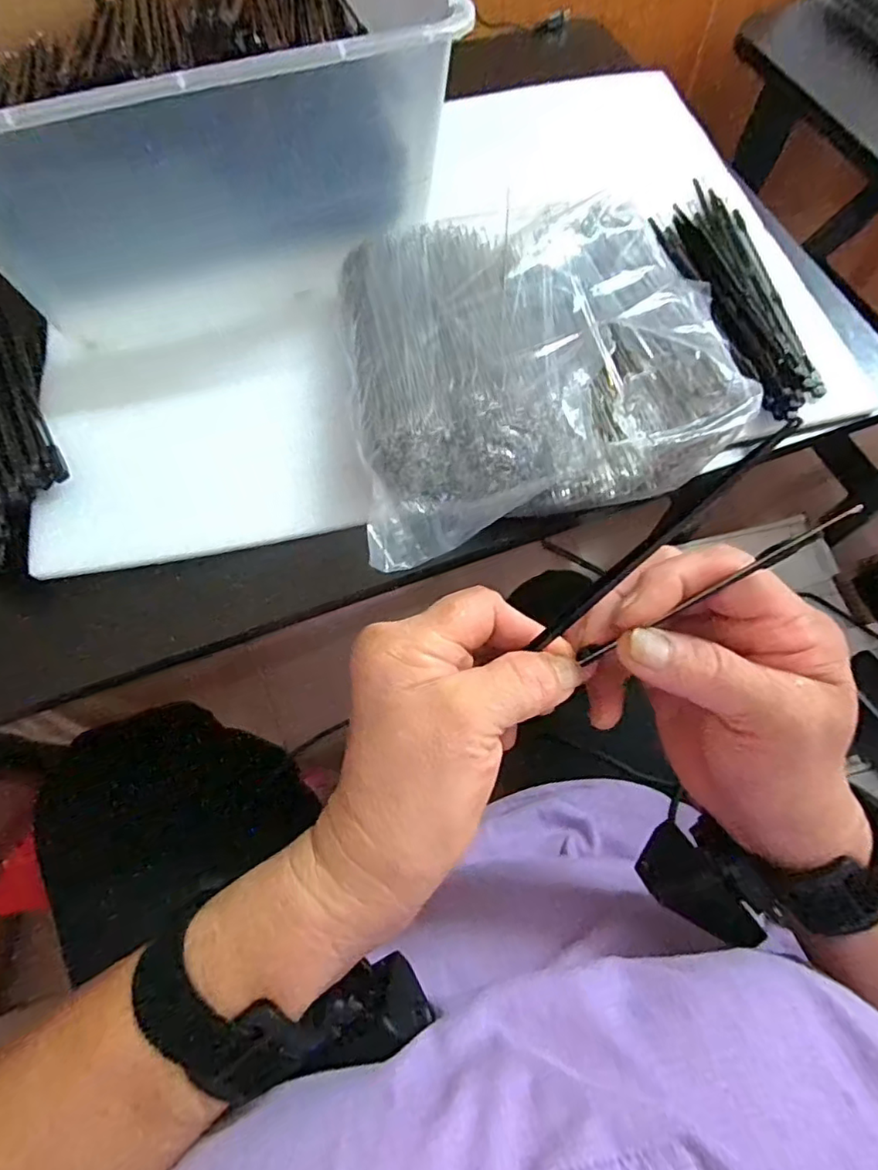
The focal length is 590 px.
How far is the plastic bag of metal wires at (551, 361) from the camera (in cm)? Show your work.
Edges: (368, 517), (763, 398)
Real span: about 24.9 cm
Span in pixels = sqrt((763 - 368)^2 + (517 - 398)^2) = 413 px
Depth = focal length * real span / span in pixels = 590 * 24.9 / 413 = 35.6 cm
